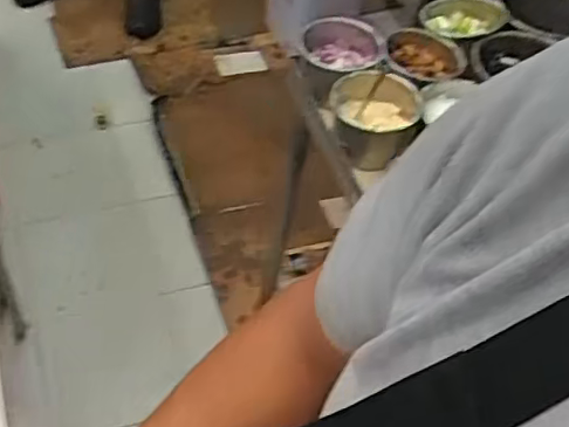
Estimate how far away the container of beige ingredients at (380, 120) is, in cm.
100.4
